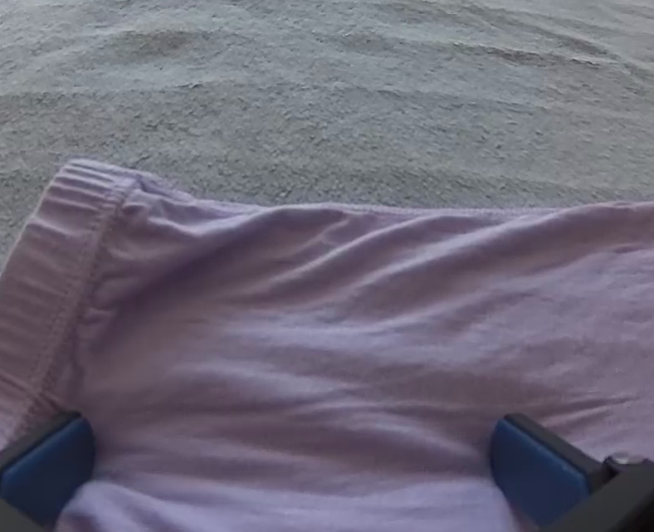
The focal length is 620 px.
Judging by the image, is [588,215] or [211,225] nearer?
[211,225]

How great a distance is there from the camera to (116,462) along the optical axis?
13.5 centimetres

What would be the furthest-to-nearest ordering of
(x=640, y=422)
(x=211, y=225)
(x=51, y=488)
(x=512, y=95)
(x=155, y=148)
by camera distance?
(x=512, y=95)
(x=155, y=148)
(x=211, y=225)
(x=640, y=422)
(x=51, y=488)

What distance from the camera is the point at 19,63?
27.9 centimetres

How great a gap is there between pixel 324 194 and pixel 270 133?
0.043 meters

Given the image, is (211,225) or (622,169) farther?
(622,169)

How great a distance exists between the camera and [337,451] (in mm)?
140

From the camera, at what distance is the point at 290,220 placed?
0.184 meters

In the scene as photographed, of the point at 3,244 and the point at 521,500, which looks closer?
the point at 521,500

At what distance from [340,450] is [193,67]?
0.204 metres

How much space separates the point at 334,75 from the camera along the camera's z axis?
27.5 cm

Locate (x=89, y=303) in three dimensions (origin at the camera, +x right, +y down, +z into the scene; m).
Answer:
(-0.062, 0.010, 0.154)

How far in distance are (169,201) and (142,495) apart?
8.4 centimetres

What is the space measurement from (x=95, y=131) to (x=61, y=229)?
0.089 metres

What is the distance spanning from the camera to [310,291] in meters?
0.171

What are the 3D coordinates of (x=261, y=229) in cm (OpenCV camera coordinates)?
(-1.9, -1.1, 17.9)

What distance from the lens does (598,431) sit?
0.470 feet

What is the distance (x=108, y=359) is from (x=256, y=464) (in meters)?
0.047

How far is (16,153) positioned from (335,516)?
0.609ft

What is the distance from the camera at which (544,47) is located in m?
0.321

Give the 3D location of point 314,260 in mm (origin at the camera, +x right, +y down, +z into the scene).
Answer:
(-4, -2, 178)

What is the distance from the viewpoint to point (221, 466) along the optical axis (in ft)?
0.446

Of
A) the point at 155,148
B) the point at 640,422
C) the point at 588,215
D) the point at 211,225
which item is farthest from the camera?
the point at 155,148
